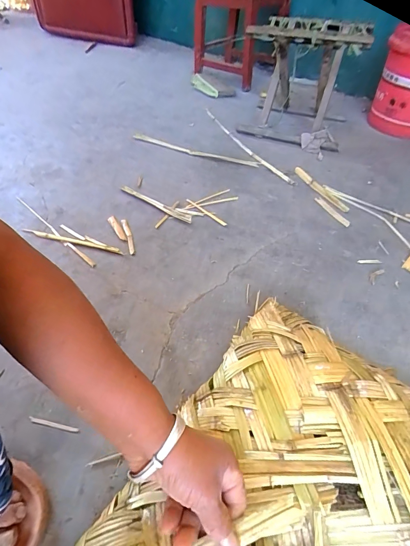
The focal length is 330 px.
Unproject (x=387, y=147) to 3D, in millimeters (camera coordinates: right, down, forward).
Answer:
(586, -404, 1047)

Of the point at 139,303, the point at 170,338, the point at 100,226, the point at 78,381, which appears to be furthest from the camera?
the point at 100,226

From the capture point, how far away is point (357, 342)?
1.637ft

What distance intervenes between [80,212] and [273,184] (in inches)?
18.98

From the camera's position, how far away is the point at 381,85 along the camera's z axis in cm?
106.8

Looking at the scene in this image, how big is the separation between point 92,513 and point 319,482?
24.1 cm

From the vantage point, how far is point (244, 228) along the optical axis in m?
0.715

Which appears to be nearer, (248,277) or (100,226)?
(248,277)

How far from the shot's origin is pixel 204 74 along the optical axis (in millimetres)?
1522

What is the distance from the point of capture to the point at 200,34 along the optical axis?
1485 millimetres

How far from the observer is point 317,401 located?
398mm

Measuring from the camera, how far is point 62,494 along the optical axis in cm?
35.1

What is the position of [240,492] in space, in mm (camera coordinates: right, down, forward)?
(33, 201, 299)

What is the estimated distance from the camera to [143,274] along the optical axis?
0.595m

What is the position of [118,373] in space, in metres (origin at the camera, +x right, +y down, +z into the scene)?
(-0.073, 0.085, 0.275)

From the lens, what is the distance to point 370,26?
3.249 ft

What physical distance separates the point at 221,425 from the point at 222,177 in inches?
25.92

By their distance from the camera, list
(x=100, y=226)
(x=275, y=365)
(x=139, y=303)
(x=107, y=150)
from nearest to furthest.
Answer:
(x=275, y=365), (x=139, y=303), (x=100, y=226), (x=107, y=150)

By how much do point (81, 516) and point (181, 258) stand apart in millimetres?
406

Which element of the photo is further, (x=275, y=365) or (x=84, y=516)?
(x=275, y=365)

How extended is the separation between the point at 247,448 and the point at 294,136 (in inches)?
36.60

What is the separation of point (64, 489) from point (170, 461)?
17.6cm

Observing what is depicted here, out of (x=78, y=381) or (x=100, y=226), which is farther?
(x=100, y=226)
